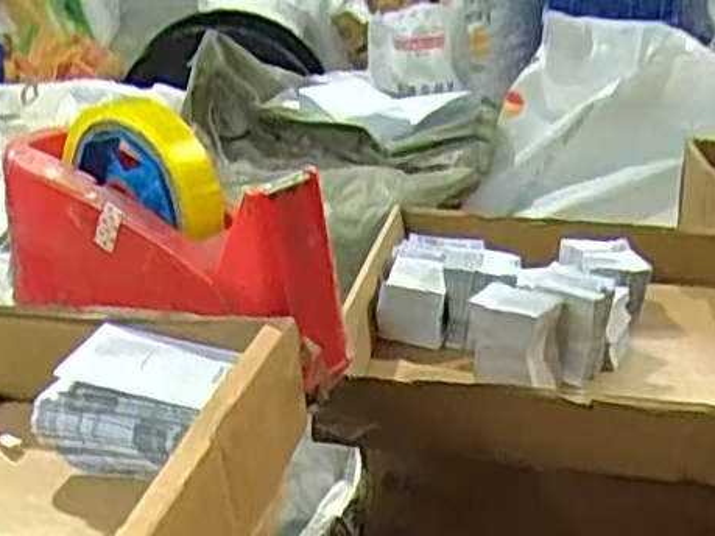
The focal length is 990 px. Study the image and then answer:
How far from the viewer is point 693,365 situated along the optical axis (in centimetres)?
82.1

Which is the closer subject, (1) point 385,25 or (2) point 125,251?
(2) point 125,251

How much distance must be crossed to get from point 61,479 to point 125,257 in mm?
116

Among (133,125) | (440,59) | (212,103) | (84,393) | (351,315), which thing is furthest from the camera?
(440,59)

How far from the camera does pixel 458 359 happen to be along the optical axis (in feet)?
2.67

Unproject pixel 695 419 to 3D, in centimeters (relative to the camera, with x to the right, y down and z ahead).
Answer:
(21.5, 9.7, 62.4)

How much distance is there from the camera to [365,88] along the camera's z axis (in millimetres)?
1578

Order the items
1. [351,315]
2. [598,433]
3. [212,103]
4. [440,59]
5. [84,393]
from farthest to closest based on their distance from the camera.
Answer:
[440,59]
[212,103]
[351,315]
[598,433]
[84,393]

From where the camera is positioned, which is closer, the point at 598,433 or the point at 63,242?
the point at 63,242

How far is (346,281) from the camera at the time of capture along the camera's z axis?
54.00 inches

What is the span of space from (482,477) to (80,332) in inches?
15.67

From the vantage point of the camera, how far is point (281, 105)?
1.45 meters

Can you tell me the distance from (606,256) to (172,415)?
601 millimetres

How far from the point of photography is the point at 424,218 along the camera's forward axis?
3.206ft

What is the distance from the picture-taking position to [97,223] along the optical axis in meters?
0.48

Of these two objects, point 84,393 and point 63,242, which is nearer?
point 84,393

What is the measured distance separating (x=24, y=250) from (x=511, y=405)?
0.32m

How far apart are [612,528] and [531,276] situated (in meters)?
0.22

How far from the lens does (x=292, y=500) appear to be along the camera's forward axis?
902 millimetres

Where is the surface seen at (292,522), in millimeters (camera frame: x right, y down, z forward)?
(-60, 233, 905)

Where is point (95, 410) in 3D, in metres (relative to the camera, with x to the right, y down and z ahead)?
(-0.106, 0.058, 0.400)

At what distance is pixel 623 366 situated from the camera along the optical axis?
80.9 cm

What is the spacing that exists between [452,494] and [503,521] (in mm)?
45
